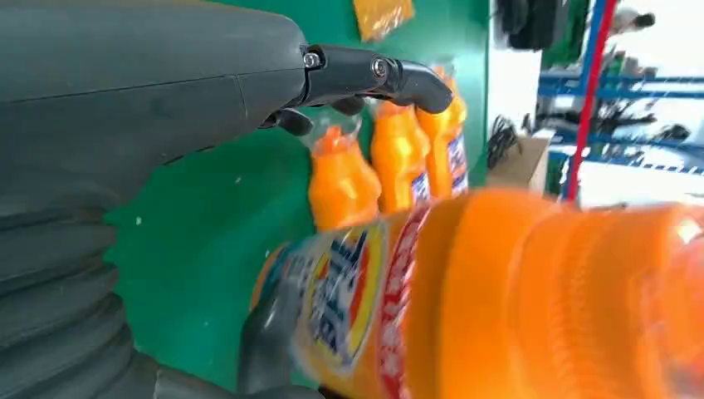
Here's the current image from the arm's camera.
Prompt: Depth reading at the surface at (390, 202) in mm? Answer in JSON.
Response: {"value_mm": 450}

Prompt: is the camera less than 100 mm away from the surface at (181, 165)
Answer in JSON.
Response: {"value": false}

